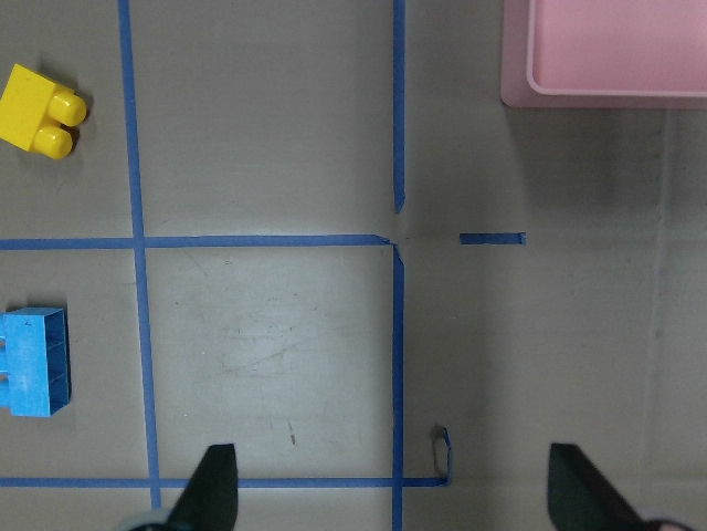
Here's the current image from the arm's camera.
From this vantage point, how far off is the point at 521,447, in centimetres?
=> 49.7 cm
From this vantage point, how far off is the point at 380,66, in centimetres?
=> 45.0 cm
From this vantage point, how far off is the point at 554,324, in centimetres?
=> 48.0 cm
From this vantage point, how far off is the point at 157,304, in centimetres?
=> 48.1 cm
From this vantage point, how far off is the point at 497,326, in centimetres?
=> 48.1 cm
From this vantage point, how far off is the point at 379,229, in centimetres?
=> 46.9 cm
